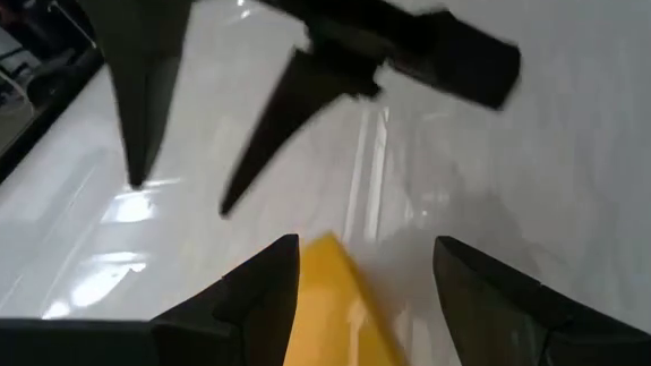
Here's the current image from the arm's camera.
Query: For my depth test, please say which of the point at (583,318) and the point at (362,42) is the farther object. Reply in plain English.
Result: The point at (362,42) is more distant.
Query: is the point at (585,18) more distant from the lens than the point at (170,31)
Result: Yes
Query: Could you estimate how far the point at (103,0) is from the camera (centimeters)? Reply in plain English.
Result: That's 9.9 cm.
